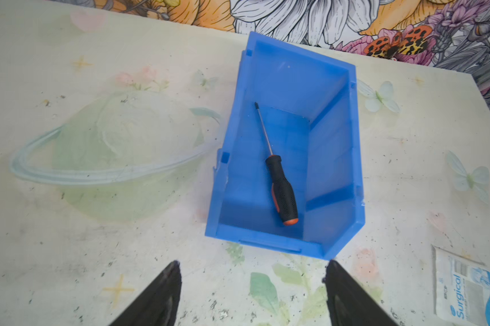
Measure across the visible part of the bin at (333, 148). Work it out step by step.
Real span ≈ 15.2 cm
Edge pixels: (225, 133), (361, 163)
Span in the image = √((361 − 225)² + (163 − 133)²) = 139 px
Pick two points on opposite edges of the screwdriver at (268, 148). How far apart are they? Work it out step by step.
Real span ≈ 20.3 cm
Edge pixels: (255, 102), (292, 225)
Span in the image = √((292 − 255)² + (225 − 102)²) = 128 px
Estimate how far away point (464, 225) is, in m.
0.352
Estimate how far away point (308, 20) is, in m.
0.404
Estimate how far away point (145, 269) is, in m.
0.237
